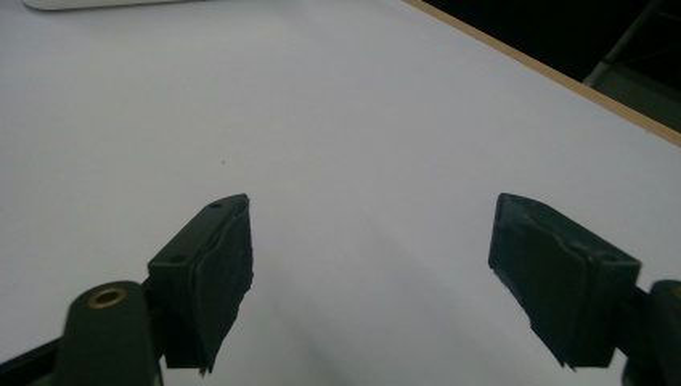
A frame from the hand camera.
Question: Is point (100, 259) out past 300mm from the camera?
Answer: Nope.

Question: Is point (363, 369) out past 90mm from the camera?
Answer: Yep.

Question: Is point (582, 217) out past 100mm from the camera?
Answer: Yep.

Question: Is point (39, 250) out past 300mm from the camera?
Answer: Nope.

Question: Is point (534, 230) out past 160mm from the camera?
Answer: Nope.

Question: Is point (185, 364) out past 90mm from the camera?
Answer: Nope.

